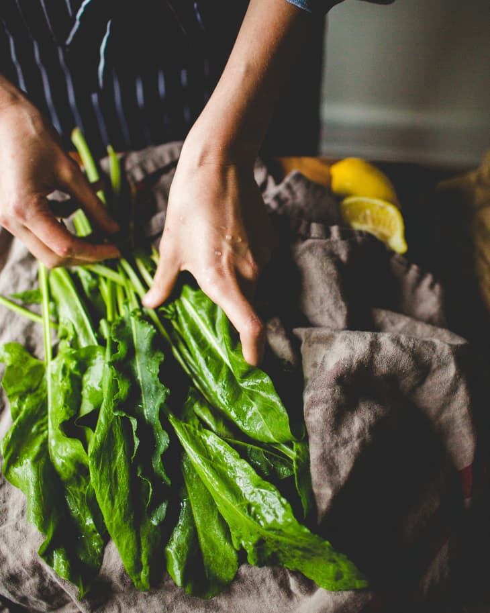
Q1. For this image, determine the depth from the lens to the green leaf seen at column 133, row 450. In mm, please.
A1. Approximately 539 mm.

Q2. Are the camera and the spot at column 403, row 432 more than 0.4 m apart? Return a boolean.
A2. true

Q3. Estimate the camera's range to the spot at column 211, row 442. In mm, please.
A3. About 533 mm from the camera.

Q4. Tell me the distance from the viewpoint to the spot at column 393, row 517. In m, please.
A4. Close to 0.538 m.

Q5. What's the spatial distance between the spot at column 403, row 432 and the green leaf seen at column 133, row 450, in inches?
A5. 8.4 in or so.

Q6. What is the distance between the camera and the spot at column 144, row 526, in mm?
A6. I'd say 525 mm.

